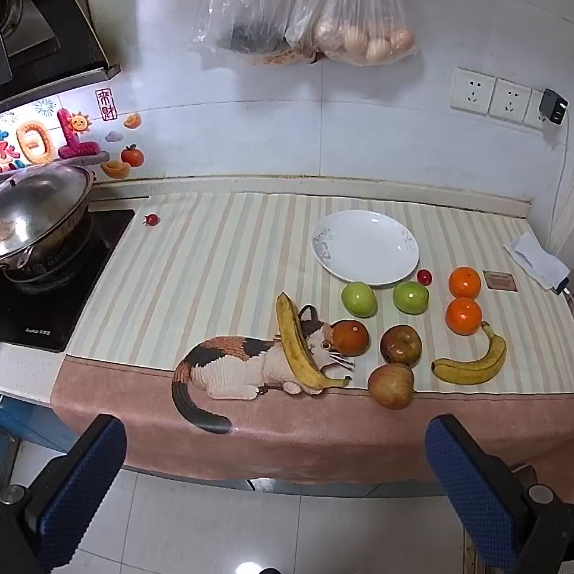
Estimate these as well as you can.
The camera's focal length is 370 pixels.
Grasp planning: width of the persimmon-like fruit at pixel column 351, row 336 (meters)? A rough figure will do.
approx. 0.06 m
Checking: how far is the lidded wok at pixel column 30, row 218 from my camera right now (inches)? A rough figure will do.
approx. 22 in
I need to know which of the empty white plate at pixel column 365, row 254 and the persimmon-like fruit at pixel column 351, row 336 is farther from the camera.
the empty white plate
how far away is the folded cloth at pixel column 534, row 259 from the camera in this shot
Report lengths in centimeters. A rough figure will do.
approx. 65 cm
